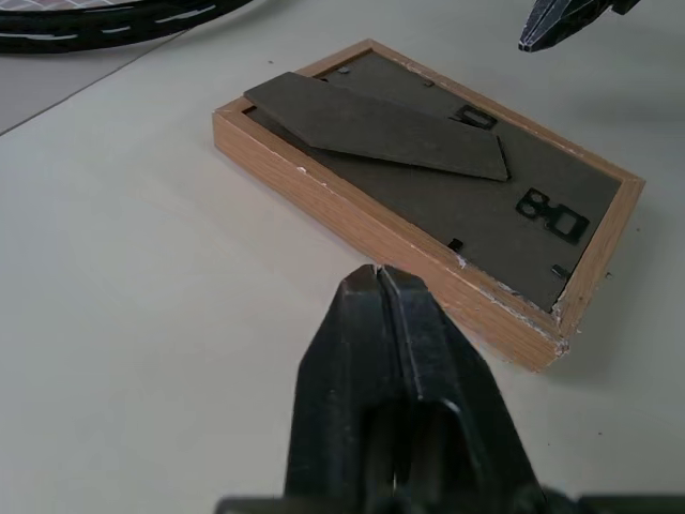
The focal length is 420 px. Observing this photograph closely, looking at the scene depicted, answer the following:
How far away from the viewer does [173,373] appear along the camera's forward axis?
0.13m

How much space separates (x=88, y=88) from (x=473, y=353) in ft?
0.76

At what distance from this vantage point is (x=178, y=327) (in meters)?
0.14

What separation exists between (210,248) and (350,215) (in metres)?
0.06

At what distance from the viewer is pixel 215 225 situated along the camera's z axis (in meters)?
0.17

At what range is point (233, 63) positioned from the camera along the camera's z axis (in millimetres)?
237

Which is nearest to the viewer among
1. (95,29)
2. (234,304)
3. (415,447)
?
(415,447)

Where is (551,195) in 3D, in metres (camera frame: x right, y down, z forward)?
(0.090, -0.027, 0.181)

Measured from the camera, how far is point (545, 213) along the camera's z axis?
0.570 ft

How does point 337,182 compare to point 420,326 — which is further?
point 337,182

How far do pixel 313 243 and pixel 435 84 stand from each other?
0.12 meters

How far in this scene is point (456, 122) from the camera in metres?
0.20

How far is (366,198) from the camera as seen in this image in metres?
0.16

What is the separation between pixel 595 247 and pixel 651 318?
3.7 centimetres

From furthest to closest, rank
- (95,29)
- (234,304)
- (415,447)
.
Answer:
(95,29) → (234,304) → (415,447)

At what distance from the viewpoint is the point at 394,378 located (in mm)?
60

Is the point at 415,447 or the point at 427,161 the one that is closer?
the point at 415,447

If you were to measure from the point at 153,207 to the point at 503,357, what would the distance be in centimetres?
14.9

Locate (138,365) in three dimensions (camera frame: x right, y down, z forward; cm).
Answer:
(-6.5, 3.4, 13.3)

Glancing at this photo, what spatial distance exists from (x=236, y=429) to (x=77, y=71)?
19.9 centimetres

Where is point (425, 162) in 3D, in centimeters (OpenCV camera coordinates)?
(3.4, -4.0, 17.6)

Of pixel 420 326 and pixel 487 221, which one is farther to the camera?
pixel 487 221

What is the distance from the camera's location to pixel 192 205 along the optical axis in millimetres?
176
